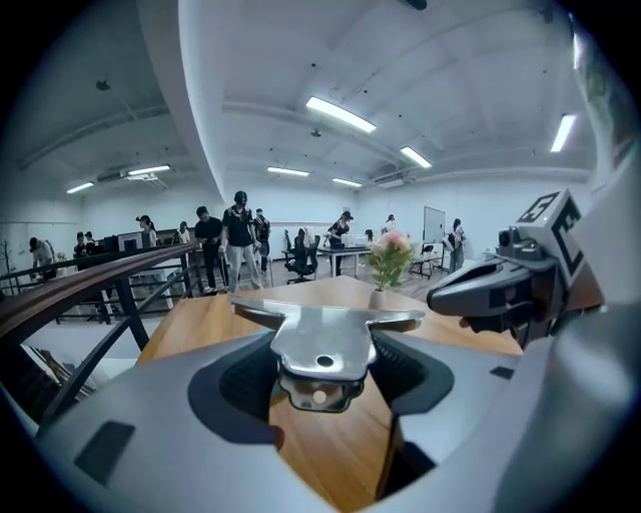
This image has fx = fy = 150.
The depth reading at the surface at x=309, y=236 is 227 cm.
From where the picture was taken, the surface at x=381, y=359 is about 7 cm away.
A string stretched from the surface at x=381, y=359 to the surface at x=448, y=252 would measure 469 cm.
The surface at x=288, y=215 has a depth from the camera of 481 cm.
